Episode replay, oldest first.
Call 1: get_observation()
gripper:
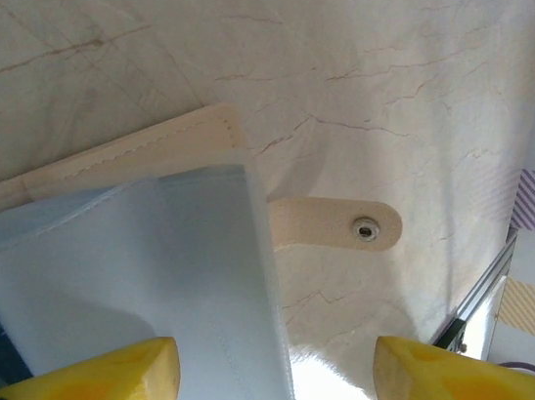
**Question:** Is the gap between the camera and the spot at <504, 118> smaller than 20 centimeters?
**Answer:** no

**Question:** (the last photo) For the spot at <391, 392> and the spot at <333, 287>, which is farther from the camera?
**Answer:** the spot at <333, 287>

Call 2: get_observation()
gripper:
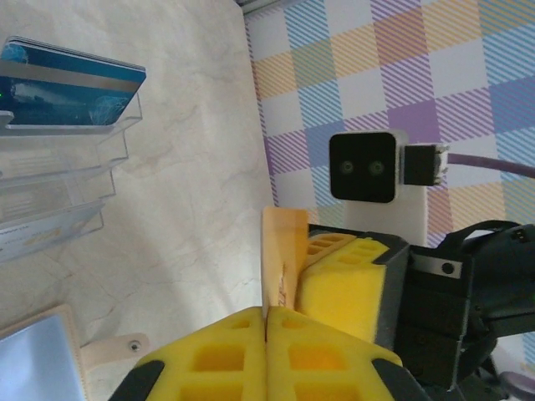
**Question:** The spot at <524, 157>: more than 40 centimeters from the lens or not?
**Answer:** yes

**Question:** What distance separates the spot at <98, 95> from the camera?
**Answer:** 19.8 centimeters

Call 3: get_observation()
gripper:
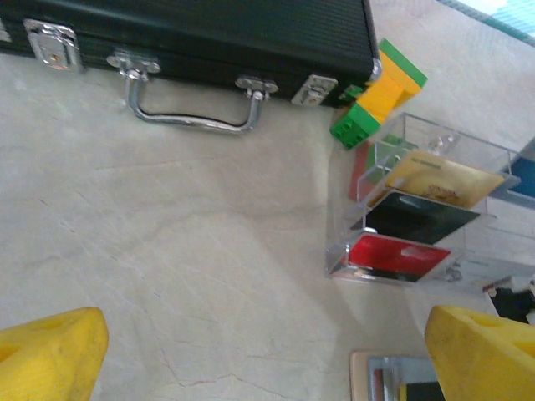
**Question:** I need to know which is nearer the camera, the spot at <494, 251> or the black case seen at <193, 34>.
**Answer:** the black case seen at <193, 34>

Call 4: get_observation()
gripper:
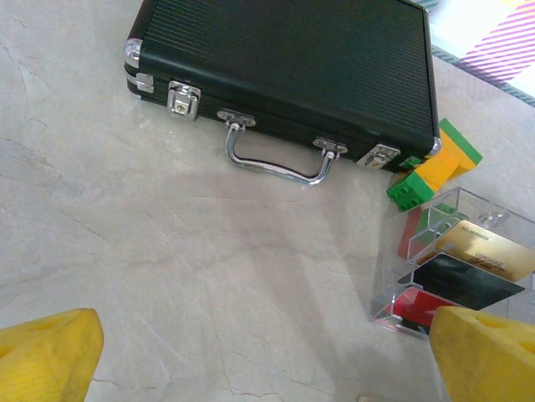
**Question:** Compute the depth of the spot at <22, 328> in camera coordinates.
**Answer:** 7.7 centimeters

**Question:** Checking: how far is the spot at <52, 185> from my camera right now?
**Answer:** 26.1 centimeters

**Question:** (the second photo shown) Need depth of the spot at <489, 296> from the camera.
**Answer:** 21.2 centimeters

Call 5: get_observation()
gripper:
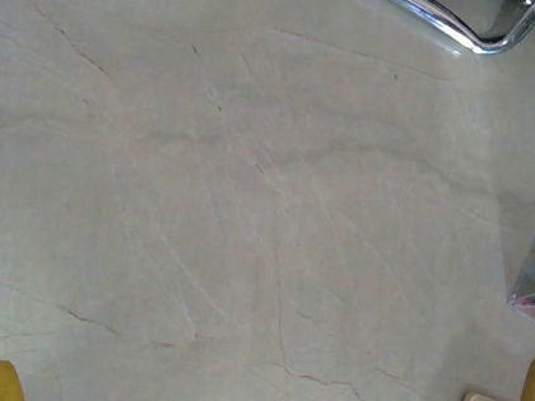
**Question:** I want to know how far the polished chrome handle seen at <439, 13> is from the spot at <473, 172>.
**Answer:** 8.5 centimeters

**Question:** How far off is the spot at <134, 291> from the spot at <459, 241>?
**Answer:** 17.0 centimeters

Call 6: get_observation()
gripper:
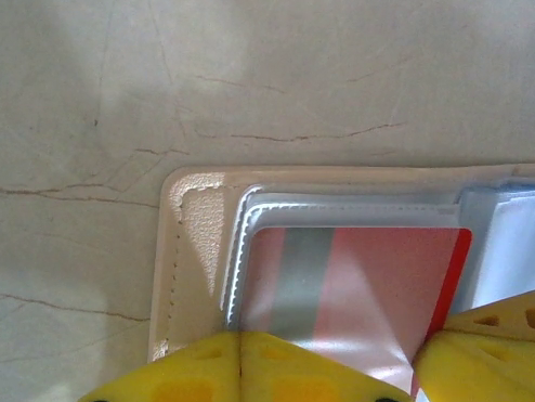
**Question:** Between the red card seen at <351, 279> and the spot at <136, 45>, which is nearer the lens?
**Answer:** the spot at <136, 45>

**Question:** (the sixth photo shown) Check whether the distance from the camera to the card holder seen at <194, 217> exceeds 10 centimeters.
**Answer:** no

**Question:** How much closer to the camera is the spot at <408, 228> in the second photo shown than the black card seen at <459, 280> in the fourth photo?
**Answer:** 7.6 centimeters

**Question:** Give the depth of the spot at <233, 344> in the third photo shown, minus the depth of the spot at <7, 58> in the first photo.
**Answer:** 15.7 centimeters

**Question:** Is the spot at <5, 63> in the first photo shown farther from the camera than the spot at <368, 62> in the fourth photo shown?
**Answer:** no

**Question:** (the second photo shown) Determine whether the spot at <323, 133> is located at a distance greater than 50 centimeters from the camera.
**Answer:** yes

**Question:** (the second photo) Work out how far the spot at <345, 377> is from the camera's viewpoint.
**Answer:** 5.8 centimeters

